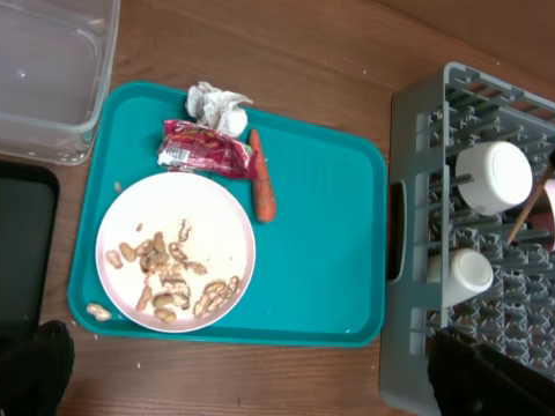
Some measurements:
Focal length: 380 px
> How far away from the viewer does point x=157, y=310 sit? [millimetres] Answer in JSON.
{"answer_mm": 423}
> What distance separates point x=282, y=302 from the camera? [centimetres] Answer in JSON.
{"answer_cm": 49.8}
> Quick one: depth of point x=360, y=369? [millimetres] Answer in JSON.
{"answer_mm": 531}
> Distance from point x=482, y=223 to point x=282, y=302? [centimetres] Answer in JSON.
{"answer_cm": 36.7}
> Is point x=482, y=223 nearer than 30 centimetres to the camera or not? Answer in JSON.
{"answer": false}
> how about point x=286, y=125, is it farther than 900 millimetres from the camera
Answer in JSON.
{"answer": false}
